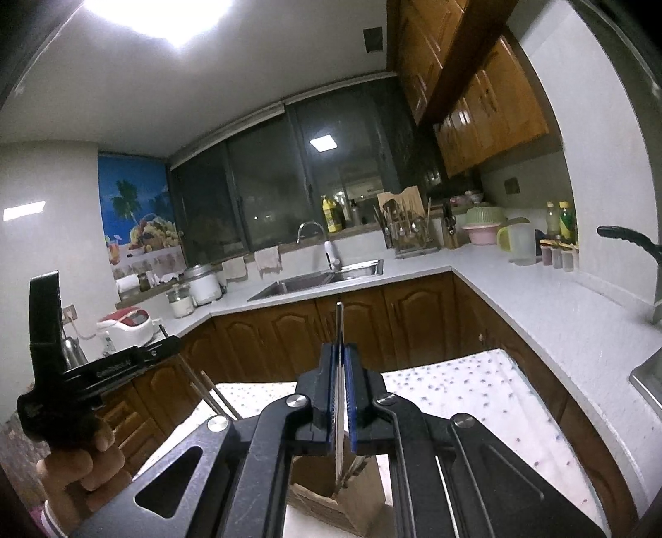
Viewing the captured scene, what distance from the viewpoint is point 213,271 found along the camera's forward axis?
1820 mm

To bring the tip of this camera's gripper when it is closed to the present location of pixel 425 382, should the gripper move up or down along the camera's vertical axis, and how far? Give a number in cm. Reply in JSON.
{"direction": "down", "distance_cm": 17.2}

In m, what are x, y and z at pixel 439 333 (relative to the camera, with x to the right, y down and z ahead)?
(0.539, 0.258, 1.245)

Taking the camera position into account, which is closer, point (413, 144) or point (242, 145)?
point (413, 144)

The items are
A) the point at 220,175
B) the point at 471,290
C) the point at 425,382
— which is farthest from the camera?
the point at 220,175

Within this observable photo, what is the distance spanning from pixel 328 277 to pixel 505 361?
4.073 ft

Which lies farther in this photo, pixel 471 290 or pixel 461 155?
pixel 461 155

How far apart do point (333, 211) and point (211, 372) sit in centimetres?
133.3

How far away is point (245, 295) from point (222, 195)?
3.326ft

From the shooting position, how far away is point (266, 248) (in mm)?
2072

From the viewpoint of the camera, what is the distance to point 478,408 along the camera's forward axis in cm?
36.1

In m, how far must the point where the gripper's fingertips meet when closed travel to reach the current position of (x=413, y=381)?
0.445

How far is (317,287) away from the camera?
135.6 centimetres

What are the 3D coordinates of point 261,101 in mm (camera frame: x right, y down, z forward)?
(-609, -1490, 1628)

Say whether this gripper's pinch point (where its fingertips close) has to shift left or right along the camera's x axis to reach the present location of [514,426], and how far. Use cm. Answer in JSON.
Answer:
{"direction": "right", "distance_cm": 28.3}

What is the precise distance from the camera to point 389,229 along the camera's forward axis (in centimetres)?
151.1

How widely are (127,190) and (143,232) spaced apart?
15.83 inches

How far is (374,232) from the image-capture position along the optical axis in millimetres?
1704

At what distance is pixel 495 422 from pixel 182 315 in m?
1.771

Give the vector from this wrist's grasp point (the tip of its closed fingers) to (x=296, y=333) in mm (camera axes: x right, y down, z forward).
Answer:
(-224, 239, 1260)

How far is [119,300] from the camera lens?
1260 mm

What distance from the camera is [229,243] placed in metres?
2.130

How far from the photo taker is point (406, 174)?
5.671 feet

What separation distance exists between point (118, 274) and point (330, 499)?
2.017 m

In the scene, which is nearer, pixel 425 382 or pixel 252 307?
pixel 425 382

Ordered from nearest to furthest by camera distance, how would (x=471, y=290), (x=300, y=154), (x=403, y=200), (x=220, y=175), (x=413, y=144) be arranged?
(x=471, y=290), (x=403, y=200), (x=413, y=144), (x=300, y=154), (x=220, y=175)

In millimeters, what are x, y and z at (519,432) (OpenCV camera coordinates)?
(284, 231, 268)
